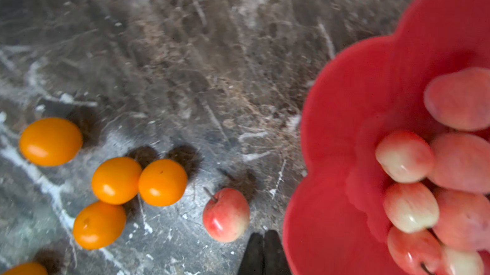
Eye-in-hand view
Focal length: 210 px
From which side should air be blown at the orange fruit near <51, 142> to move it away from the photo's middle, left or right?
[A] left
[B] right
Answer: [B] right
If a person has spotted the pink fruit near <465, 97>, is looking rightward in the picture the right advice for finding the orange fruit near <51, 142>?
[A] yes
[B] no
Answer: [B] no
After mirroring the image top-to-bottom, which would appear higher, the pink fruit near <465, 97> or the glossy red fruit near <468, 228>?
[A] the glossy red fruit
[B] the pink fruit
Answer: [A] the glossy red fruit
